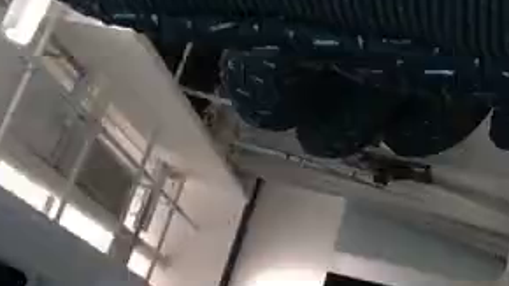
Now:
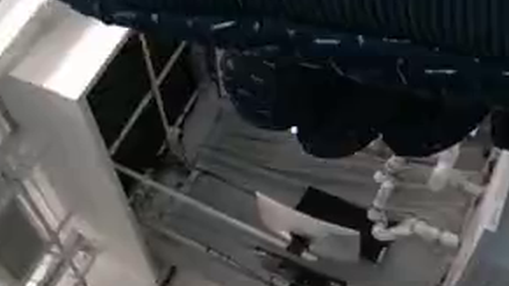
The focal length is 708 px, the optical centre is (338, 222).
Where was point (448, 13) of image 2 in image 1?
on the gripper
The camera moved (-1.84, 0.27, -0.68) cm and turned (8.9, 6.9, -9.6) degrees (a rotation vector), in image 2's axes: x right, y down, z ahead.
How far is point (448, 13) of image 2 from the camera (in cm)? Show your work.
Match in image 1: it moves with the camera, so can't triangulate
Estimated depth ≈ 7.5 cm
